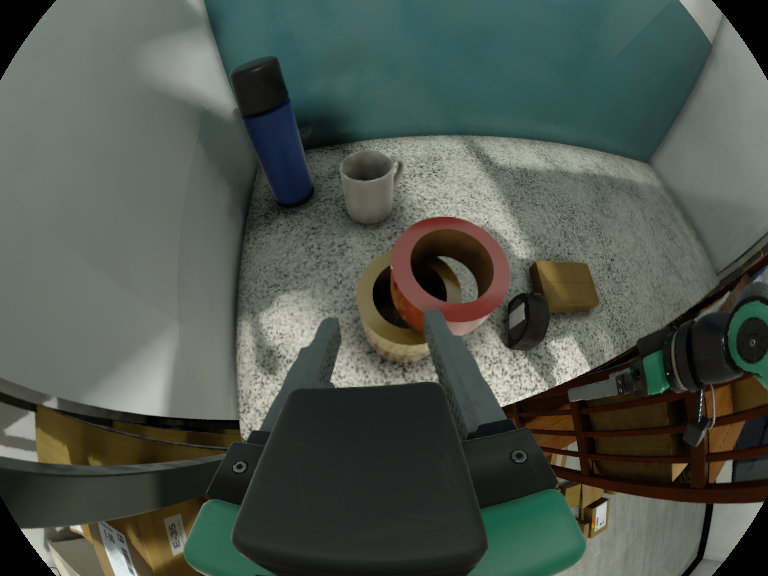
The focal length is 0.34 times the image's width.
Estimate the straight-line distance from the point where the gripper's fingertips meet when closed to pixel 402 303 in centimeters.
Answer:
6.2

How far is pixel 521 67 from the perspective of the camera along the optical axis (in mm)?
375

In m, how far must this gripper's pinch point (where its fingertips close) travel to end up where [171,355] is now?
0.218

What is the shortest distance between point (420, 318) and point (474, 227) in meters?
0.105

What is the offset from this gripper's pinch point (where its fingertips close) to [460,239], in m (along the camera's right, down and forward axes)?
(0.077, -0.072, 0.082)

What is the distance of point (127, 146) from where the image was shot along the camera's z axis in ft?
0.445

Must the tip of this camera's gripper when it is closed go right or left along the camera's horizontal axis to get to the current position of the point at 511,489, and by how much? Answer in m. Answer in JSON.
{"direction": "right", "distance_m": 0.028}

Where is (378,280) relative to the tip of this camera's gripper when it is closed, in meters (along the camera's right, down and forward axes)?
(-0.004, -0.032, 0.116)

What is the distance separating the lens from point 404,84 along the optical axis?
419mm

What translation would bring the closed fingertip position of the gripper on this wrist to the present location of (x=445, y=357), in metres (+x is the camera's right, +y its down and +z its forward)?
(0.028, 0.006, -0.056)

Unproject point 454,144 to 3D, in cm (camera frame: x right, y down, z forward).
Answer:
(16.3, -33.3, 53.3)

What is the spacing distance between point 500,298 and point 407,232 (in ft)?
0.335

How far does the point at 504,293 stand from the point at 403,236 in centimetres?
10.3

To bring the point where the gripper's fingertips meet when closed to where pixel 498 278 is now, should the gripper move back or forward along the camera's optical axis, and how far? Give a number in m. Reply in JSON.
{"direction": "forward", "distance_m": 0.049}

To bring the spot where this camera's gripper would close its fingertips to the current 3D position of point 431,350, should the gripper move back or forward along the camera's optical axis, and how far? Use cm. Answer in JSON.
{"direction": "back", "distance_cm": 2.7}

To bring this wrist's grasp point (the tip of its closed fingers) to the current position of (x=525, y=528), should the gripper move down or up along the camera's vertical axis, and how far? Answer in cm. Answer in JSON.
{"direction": "down", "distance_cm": 2.0}

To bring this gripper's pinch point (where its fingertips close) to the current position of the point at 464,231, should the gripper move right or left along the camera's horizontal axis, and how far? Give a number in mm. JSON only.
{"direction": "right", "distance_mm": 78}

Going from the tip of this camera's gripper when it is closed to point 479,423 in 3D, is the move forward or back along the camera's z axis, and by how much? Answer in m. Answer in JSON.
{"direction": "back", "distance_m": 0.097}

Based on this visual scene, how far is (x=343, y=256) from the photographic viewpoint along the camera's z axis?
0.397m

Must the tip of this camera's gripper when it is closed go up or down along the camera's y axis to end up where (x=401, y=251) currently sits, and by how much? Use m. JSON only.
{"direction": "up", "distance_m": 0.056}
